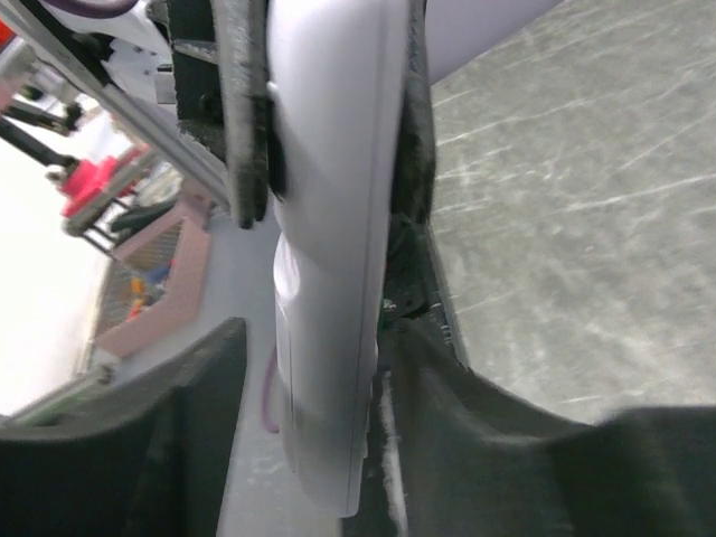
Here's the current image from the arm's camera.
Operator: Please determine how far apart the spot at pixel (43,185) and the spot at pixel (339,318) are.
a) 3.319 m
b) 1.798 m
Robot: a) 3.319 m
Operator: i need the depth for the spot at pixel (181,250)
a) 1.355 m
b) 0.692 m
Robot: b) 0.692 m
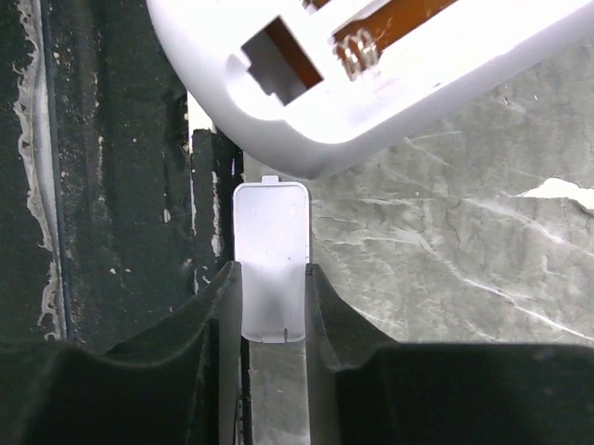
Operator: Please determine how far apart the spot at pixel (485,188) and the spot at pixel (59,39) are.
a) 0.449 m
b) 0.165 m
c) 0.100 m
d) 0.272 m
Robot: b) 0.165 m
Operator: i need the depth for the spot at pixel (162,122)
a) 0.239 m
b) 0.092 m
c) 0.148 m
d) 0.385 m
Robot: c) 0.148 m
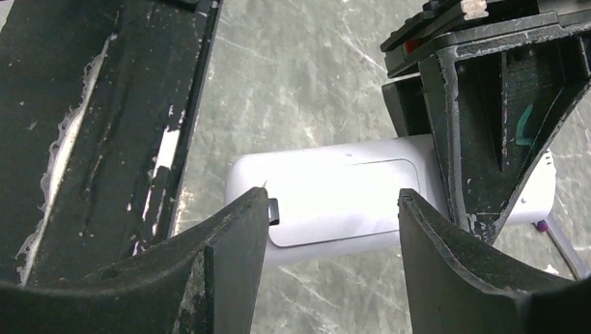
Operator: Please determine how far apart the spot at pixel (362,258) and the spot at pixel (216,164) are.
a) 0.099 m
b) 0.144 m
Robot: b) 0.144 m
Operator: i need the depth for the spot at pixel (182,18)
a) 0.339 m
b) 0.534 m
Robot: a) 0.339 m
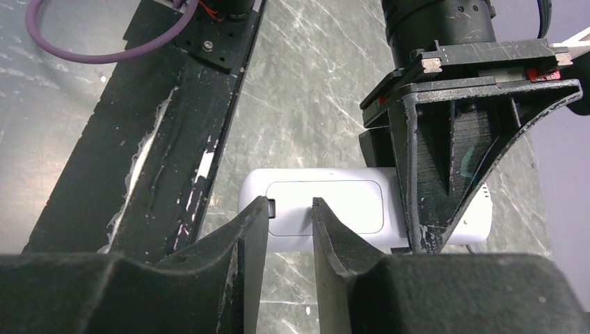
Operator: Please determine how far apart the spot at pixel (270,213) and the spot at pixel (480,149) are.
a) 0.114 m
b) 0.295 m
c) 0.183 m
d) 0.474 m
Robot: a) 0.114 m
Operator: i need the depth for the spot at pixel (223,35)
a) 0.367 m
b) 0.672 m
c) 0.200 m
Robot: a) 0.367 m
